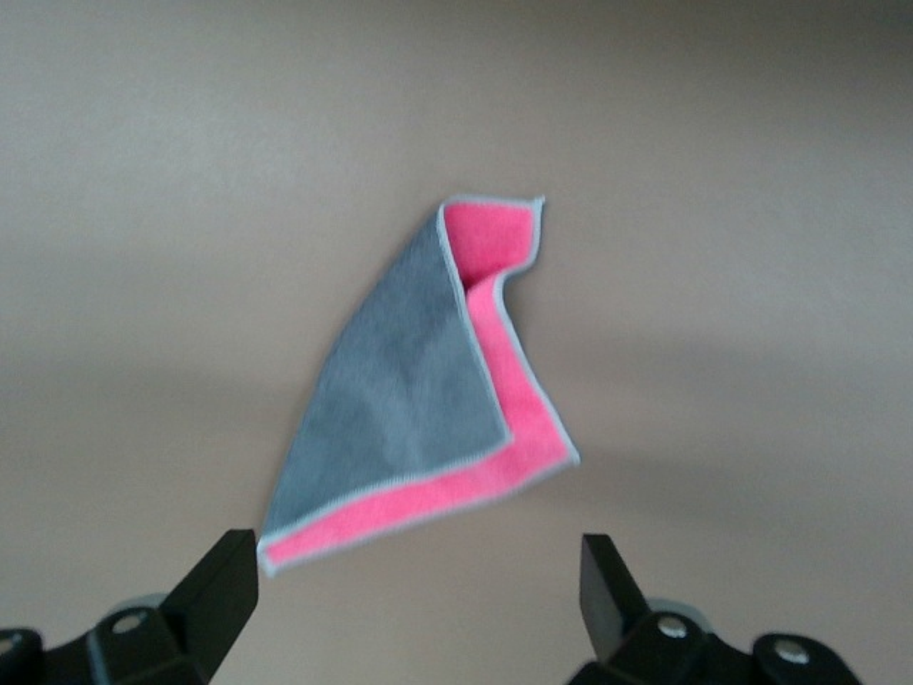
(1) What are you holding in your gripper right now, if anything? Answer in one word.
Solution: Nothing
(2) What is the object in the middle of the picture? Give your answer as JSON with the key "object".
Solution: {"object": "cloth"}
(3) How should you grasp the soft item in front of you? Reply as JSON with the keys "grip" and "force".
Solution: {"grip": "pinch an edge or corner between the fingers", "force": "gentle"}
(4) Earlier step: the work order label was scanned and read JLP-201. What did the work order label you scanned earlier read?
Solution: The work order label read JLP-201.
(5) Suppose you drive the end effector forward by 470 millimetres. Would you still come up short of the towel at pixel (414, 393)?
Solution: no
